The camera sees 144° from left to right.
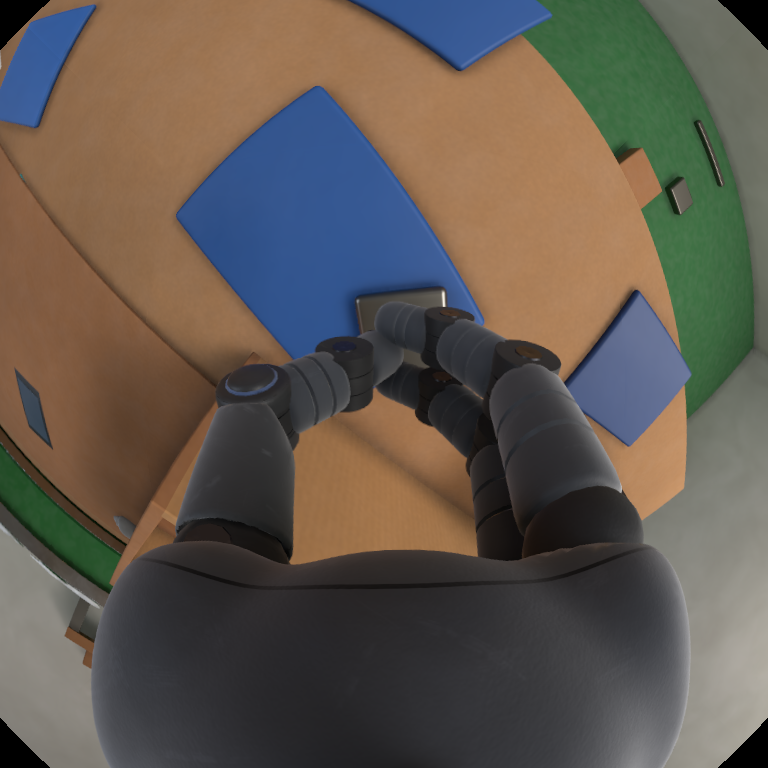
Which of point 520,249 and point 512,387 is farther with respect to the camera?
point 520,249

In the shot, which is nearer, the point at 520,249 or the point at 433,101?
the point at 433,101

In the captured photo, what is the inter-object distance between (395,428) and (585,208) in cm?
35.4

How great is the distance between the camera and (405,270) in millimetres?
278

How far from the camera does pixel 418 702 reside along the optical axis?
15 millimetres

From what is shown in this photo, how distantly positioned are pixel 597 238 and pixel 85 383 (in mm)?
781

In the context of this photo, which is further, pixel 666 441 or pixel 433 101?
pixel 666 441

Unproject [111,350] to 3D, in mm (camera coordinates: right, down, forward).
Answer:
(-400, -49, 322)

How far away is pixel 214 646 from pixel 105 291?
18.16 inches

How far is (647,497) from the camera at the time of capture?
536mm

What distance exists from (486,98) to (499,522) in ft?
1.108

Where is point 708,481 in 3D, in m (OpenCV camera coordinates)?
(1.996, 0.600, 1.047)

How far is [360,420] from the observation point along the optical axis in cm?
39.0

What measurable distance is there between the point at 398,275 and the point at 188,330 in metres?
0.260

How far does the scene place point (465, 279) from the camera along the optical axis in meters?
0.293

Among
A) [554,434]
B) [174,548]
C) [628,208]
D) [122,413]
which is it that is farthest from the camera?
[122,413]

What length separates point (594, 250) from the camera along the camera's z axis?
0.265 metres

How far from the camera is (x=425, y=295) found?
0.277m

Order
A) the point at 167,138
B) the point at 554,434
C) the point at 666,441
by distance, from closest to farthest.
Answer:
1. the point at 554,434
2. the point at 167,138
3. the point at 666,441

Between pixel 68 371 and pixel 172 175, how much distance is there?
1.348ft

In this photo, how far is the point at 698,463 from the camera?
1.168 meters

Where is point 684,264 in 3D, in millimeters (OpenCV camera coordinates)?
(1440, -573, 879)

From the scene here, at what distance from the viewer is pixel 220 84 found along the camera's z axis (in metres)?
0.171
